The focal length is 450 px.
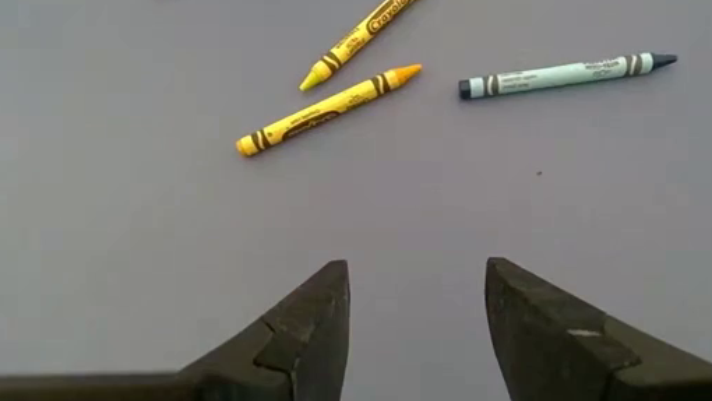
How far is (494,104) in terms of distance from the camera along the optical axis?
20.0 centimetres

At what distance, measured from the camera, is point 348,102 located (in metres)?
0.208

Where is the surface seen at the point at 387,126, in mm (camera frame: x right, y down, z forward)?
(14, -33, 206)

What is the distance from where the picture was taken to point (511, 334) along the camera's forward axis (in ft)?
0.290

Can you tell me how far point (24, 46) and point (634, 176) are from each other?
1.034ft

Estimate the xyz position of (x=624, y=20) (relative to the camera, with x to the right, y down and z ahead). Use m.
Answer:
(0.121, -0.081, 0.201)

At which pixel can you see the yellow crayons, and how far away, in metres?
[327,111], 0.208 metres

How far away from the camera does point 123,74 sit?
241 millimetres

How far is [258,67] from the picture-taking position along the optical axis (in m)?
0.227

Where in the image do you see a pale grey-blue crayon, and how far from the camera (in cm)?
(564, 74), 19.3 cm

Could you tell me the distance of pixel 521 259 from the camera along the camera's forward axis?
179mm

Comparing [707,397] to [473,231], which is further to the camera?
[473,231]

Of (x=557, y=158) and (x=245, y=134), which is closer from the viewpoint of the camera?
(x=557, y=158)

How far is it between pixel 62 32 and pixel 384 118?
18.9cm

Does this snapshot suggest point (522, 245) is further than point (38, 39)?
No

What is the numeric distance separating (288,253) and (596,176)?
133 mm

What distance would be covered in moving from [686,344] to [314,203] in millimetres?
154

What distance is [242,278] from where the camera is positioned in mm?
197

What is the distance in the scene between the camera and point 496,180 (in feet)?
0.624
